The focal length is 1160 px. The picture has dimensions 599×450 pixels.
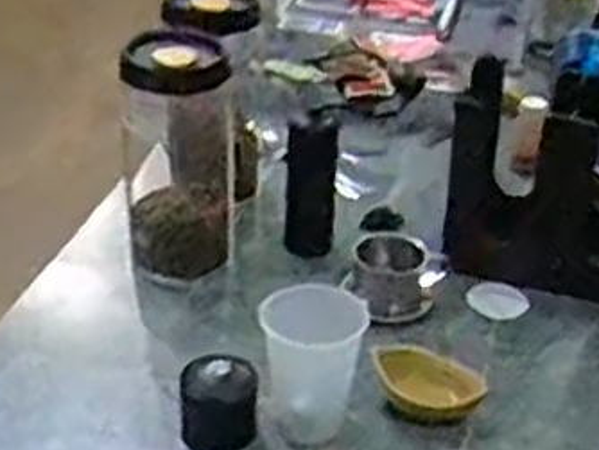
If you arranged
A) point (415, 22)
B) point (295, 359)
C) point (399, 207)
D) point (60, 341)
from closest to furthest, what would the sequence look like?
point (295, 359), point (60, 341), point (399, 207), point (415, 22)

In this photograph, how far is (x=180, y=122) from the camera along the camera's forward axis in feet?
3.888

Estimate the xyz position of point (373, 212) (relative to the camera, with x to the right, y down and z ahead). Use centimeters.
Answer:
(8.7, -1.5, 135.0)

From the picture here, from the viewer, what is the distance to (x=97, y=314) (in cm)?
116.4

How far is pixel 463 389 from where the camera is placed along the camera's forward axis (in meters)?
1.014

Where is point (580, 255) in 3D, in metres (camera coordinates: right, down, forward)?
(0.302, 0.033, 1.226)

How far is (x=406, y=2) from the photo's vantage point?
72.63 inches

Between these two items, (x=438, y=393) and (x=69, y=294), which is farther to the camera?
(x=69, y=294)

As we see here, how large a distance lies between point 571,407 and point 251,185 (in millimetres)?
461

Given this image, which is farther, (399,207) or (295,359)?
(399,207)

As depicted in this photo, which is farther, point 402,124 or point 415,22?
point 415,22

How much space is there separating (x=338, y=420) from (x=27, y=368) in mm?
303

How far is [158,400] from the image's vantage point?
1.026 meters

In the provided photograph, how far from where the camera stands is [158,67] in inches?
44.91

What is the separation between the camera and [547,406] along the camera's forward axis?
103.6cm

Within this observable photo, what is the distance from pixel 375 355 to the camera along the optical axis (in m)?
1.032

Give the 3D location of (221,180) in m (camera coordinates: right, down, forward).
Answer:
(-0.078, -0.045, 1.200)

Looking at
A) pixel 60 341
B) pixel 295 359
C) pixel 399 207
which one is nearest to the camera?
pixel 295 359

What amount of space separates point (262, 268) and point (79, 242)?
21.5cm

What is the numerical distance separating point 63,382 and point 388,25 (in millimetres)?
961

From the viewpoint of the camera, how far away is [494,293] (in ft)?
3.870

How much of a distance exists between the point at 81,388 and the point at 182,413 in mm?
122

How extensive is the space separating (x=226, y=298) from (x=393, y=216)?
24.1cm
